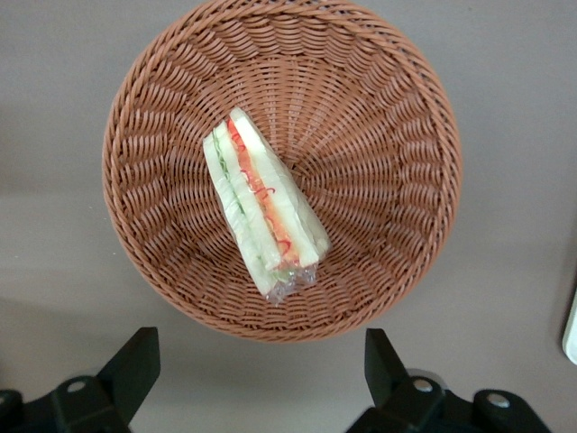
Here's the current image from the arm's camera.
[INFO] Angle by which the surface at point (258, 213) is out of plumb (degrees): 45 degrees
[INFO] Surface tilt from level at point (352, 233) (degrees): 5 degrees
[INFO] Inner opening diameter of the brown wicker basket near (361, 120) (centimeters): 27.4 cm
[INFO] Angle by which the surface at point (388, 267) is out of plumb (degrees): 29 degrees
